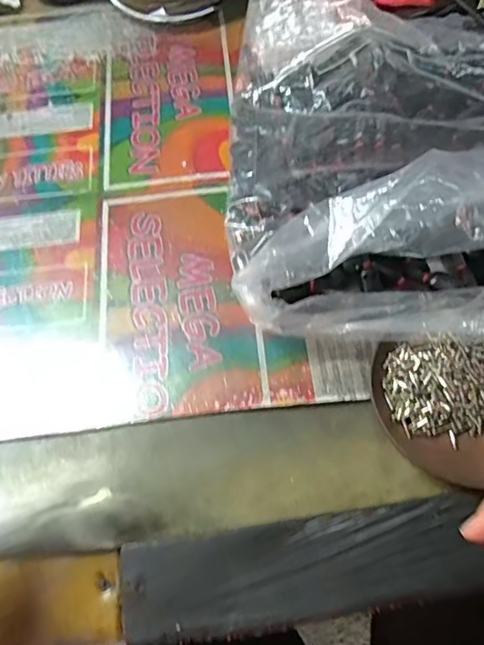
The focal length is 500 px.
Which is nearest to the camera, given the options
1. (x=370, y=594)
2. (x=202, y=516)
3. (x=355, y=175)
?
(x=370, y=594)

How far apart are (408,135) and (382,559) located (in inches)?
11.06

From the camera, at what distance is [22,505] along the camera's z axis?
0.285m

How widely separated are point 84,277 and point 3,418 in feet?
0.361

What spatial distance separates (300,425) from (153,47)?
0.375 m

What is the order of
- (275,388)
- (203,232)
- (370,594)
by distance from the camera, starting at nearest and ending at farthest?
(370,594) < (275,388) < (203,232)

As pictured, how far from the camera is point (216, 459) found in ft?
0.946

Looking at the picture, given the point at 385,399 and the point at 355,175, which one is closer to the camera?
the point at 385,399

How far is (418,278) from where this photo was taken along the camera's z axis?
328mm

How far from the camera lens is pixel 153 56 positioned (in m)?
0.471

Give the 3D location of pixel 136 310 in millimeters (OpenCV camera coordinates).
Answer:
(-72, -6, 345)

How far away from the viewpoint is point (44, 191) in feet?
1.317

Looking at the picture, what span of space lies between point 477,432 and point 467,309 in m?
0.074

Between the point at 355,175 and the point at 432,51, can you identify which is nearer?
the point at 355,175

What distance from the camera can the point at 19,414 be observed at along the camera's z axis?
1.027 ft

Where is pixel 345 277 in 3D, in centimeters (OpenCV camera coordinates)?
(7.0, -2.8, 33.3)

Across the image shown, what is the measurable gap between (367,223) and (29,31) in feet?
1.322

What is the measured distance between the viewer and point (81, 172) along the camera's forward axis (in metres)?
0.408

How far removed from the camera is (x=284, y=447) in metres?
0.288

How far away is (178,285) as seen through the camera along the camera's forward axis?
0.352 m

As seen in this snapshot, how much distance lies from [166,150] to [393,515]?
321mm

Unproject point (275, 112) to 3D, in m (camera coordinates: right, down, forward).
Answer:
(0.026, -0.150, 0.377)

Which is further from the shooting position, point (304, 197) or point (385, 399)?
point (304, 197)
